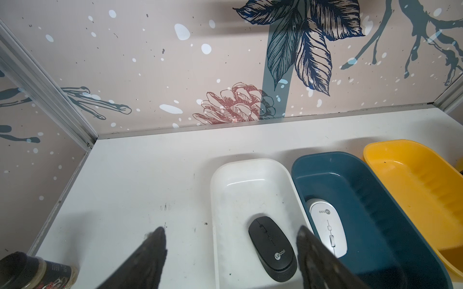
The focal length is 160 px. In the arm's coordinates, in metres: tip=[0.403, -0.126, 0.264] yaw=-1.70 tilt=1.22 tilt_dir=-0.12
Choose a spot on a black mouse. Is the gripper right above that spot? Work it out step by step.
Black mouse: at (272, 245)
Spot straight below the gripper: (231, 279)
Error right in the picture ~ 0.071 m
Error up in the picture ~ 0.041 m
Picture right, in the arm's axes = (cos(yaw), sin(yaw)) = (cos(-1.70), sin(-1.70)) = (-0.129, -0.992)
Picture up, in the arm's axes = (-sin(yaw), cos(yaw)) = (0.992, -0.129)
Move = error right * picture right + error up * picture up = 0.071 * (-0.129, -0.992) + 0.041 * (0.992, -0.129) = (0.032, -0.076) m
Target = tip + move = (0.403, -0.126) + (0.032, -0.076) = (0.435, -0.202) m
Distance to move = sqrt(0.032**2 + (-0.076)**2) = 0.082 m
Lined up (within 0.02 m)? 0.082 >= 0.02, so no
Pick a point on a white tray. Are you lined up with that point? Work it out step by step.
White tray: at (253, 189)
Spot straight below the gripper: (231, 279)
Error right in the picture ~ 0.051 m
Error up in the picture ~ 0.154 m
Picture right, in the arm's axes = (cos(yaw), sin(yaw)) = (cos(-1.70), sin(-1.70)) = (-0.129, -0.992)
Picture up, in the arm's axes = (-sin(yaw), cos(yaw)) = (0.992, -0.129)
Move = error right * picture right + error up * picture up = 0.051 * (-0.129, -0.992) + 0.154 * (0.992, -0.129) = (0.146, -0.070) m
Target = tip + move = (0.403, -0.126) + (0.146, -0.070) = (0.549, -0.196) m
Distance to move = sqrt(0.146**2 + (-0.070)**2) = 0.162 m
Lined up (within 0.02 m)? 0.162 >= 0.02, so no
